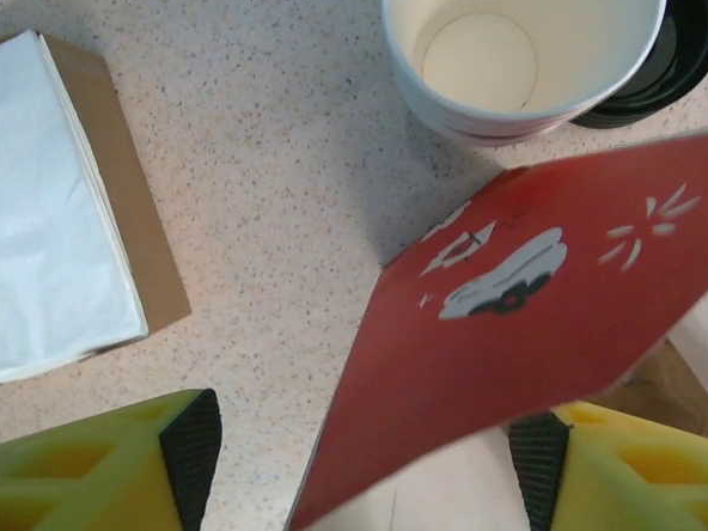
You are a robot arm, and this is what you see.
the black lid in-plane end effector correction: 17 centimeters to the right; 5 centimeters up
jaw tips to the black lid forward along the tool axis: 20 centimeters
